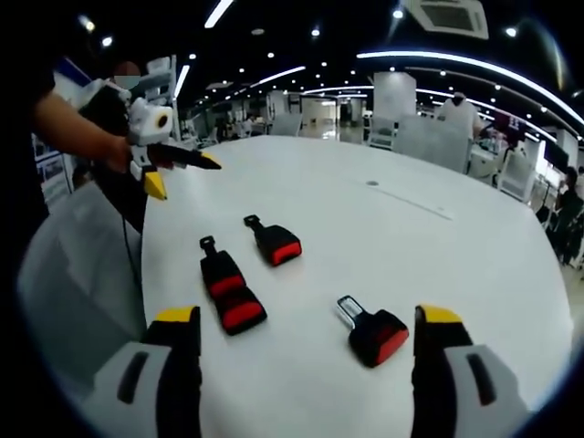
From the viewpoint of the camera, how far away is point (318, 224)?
0.363 m

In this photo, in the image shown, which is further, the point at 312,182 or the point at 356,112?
the point at 356,112

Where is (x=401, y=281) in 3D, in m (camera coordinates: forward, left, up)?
(0.232, -0.144, -0.079)

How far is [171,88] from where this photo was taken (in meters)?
1.785

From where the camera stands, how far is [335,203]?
43.2cm

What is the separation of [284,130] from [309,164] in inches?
44.75

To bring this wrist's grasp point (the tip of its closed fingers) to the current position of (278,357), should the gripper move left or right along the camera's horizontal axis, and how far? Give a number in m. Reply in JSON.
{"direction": "left", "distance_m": 0.023}

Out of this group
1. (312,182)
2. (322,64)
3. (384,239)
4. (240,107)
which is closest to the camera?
(384,239)

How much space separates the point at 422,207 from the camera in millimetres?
410

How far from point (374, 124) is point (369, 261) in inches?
117.97

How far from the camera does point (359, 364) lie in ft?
0.478

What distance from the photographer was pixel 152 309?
0.637 feet

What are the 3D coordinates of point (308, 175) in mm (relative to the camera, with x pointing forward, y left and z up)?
(608, -35, 157)

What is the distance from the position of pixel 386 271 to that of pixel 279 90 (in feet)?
23.270

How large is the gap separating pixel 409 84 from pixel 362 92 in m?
1.980

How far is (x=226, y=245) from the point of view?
1.044 feet

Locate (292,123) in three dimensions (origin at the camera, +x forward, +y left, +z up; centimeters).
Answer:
(159.7, 5.1, 92.4)

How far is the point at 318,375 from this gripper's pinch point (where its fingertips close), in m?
0.083

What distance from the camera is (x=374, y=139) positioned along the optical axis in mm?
2595

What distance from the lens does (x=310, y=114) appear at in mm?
5593

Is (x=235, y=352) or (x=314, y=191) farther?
(x=314, y=191)

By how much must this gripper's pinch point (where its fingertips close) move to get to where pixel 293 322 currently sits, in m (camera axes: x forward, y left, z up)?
(0.070, 0.009, -0.047)

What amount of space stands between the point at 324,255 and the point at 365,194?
0.261 m

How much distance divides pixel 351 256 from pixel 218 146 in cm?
158.8

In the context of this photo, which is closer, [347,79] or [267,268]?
[267,268]

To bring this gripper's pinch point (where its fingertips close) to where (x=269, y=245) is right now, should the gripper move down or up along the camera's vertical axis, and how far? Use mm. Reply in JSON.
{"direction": "up", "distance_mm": 32}

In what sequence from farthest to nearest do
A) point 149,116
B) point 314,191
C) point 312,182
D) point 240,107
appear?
point 240,107
point 312,182
point 314,191
point 149,116
